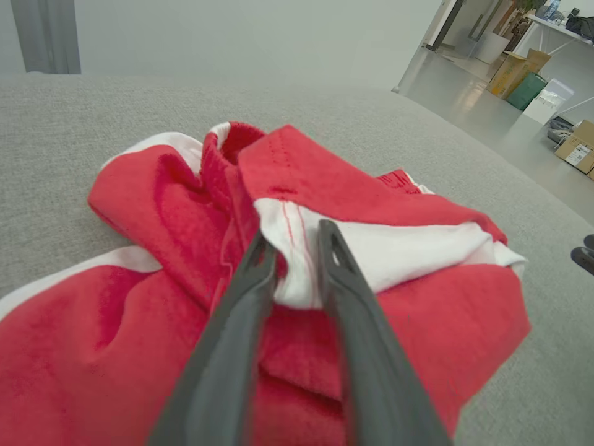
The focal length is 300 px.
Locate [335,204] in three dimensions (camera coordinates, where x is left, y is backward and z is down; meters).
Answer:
(-0.015, -0.112, -0.007)

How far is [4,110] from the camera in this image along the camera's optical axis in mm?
169

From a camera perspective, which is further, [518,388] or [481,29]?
[481,29]

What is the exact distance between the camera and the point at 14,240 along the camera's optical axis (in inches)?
4.66

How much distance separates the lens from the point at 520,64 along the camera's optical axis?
267.7cm

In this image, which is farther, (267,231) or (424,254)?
(424,254)

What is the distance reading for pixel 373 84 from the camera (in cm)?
91.3

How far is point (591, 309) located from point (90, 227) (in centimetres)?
37.2

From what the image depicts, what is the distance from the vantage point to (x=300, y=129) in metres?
0.28

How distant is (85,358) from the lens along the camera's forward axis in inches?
3.18

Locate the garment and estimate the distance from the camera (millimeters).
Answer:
(418, 309), 108 millimeters

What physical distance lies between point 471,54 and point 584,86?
6.251ft

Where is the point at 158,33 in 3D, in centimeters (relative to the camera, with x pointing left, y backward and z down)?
(23.4, -48.6, -32.2)

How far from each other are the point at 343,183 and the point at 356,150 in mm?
180

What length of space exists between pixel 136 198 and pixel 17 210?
0.208ft

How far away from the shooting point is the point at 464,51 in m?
4.09

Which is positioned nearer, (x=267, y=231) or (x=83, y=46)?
(x=267, y=231)

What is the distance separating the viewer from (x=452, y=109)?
2142 millimetres
